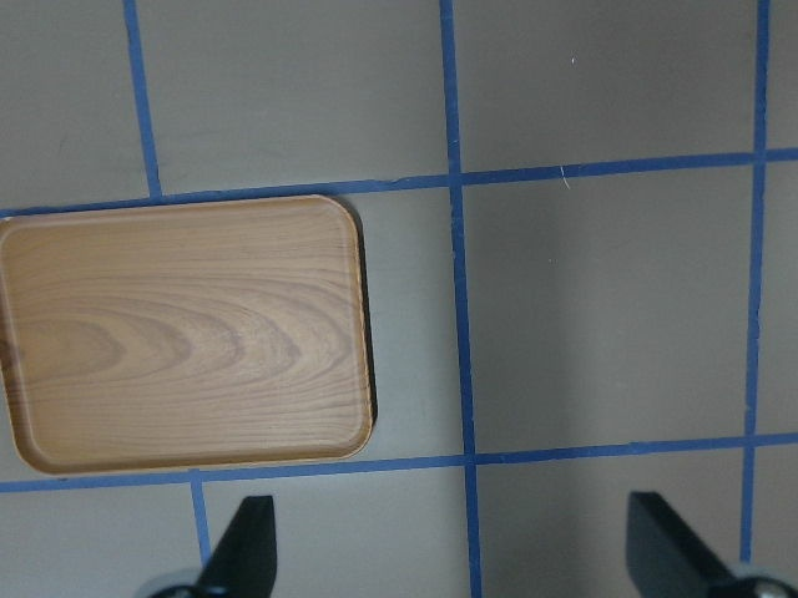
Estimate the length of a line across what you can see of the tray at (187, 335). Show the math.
True size ≈ 22.4 cm
Edges: (174, 206), (192, 465)
Apparent size = √((192 − 174)² + (465 − 206)²) = 260 px
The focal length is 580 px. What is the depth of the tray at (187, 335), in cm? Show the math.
Distance = focal length × true size / apparent size = 580 × 22.4 / 260 = 50.0 cm
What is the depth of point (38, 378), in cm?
49.4
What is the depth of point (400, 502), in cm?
51.2
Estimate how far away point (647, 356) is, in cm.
48.7
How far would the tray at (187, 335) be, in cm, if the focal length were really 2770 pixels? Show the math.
Distance = focal length × true size / apparent size = 2770 × 22.4 / 260 = 238.6 cm
